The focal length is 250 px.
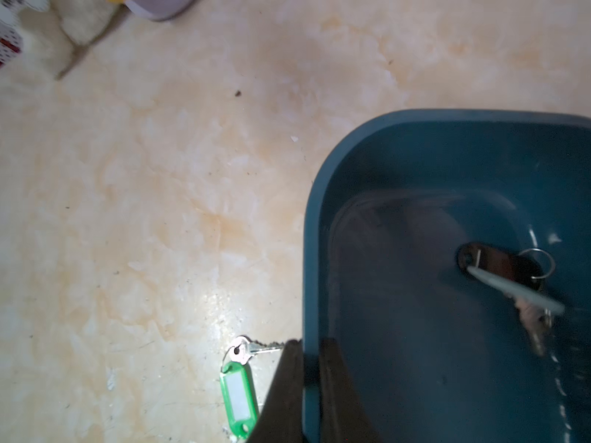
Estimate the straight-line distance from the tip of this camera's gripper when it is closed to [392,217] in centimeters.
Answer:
10.4

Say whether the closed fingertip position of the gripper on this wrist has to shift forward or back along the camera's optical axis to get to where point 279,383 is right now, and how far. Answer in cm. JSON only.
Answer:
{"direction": "back", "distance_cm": 2.2}

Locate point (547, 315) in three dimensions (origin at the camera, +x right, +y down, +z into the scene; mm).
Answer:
(153, 53, 142)

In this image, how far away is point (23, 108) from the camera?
12.92 inches

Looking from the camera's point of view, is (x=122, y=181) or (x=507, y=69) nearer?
(x=507, y=69)

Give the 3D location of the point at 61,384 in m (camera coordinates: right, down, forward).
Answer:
(-0.208, 0.136, 0.235)

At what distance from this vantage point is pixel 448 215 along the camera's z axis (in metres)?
0.162

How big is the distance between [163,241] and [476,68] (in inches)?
11.81

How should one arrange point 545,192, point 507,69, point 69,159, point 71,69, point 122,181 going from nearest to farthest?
1. point 545,192
2. point 507,69
3. point 122,181
4. point 69,159
5. point 71,69

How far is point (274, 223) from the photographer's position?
0.209m

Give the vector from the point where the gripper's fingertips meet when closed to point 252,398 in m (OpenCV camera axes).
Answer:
(-0.038, 0.073, 0.092)

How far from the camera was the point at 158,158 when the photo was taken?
0.839 feet

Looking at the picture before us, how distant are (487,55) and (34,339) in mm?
467

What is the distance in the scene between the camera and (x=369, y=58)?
215mm

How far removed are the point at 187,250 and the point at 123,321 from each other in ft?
0.270

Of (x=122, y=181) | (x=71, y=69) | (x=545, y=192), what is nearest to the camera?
(x=545, y=192)

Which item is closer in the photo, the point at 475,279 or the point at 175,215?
the point at 475,279

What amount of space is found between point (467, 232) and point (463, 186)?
28 mm

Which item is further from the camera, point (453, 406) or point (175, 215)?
point (175, 215)

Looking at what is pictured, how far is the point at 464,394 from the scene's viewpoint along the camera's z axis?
0.147m

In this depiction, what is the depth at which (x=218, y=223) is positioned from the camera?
224 mm

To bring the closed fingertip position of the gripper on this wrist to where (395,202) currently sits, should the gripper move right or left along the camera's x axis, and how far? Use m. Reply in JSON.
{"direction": "right", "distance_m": 0.062}

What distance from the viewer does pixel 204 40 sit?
0.887 feet

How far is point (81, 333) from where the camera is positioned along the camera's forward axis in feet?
0.788

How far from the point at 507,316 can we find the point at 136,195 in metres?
0.320

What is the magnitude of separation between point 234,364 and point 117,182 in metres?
0.206

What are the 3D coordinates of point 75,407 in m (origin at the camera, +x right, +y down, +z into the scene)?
(-0.190, 0.150, 0.227)
